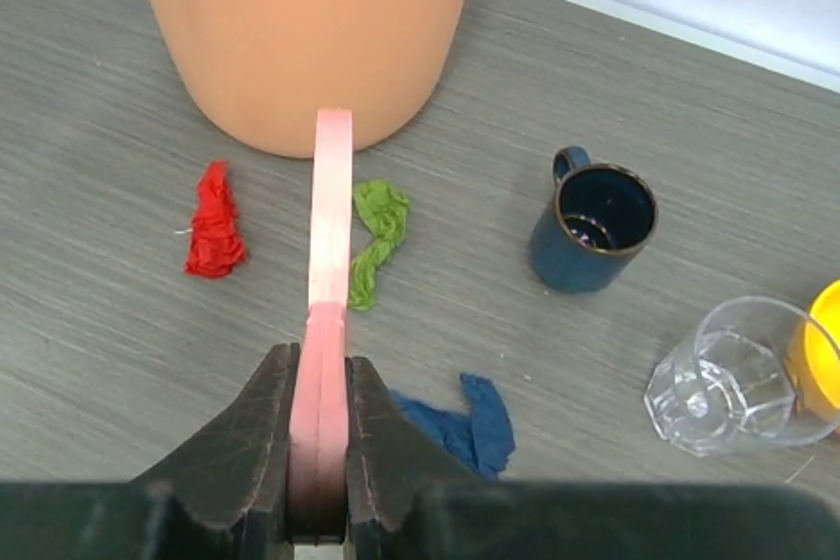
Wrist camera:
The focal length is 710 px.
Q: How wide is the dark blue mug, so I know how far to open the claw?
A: 0.067 meters
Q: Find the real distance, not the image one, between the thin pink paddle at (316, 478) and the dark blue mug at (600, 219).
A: 0.419 meters
